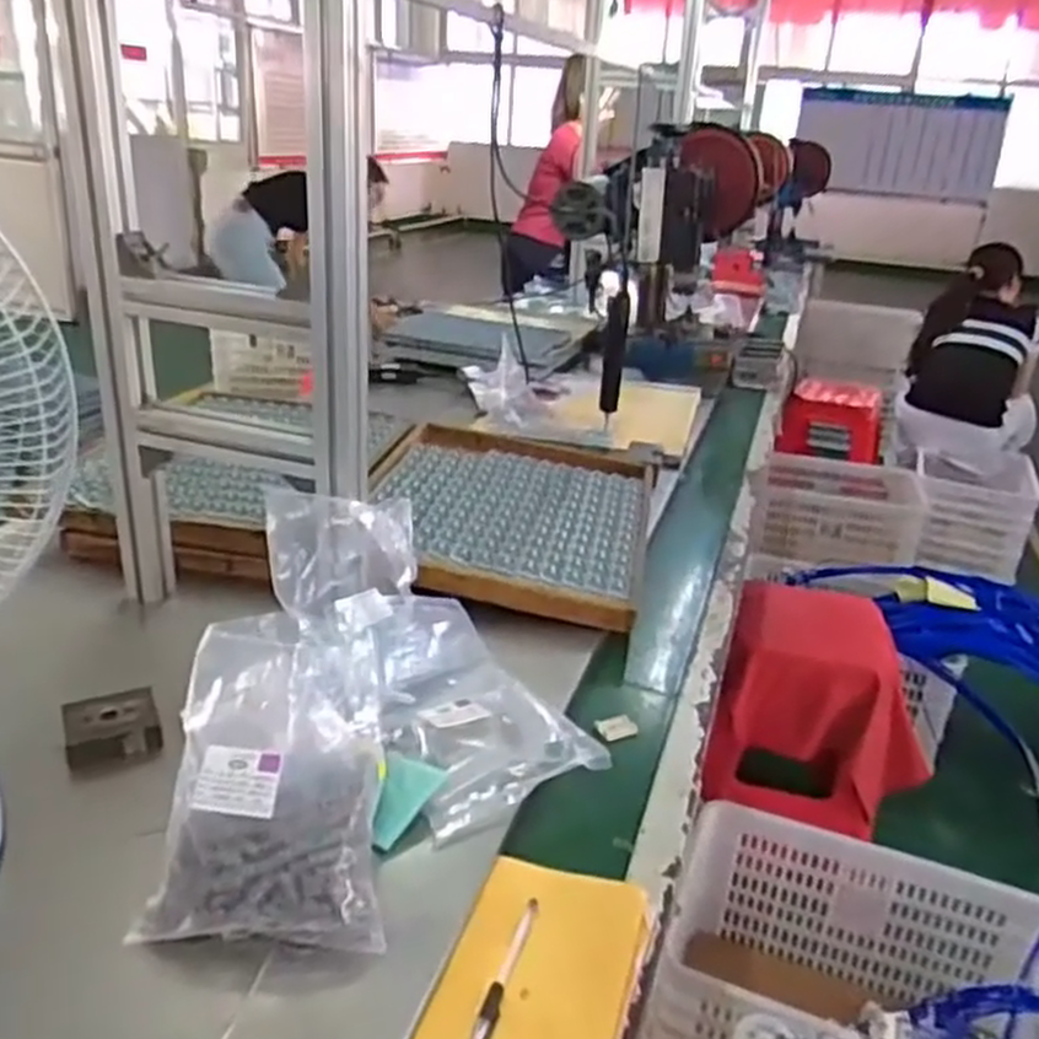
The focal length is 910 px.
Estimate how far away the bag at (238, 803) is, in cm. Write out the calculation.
Edge pixels: (271, 612), (273, 939)
Actual span ~ 24.8 cm
Span in the image = sqrt((273 - 271)**2 + (939 - 612)**2) = 327 px
Distance from the camera = focal length * actual span / span in the image = 910 * 24.8 / 327 = 69.0 cm
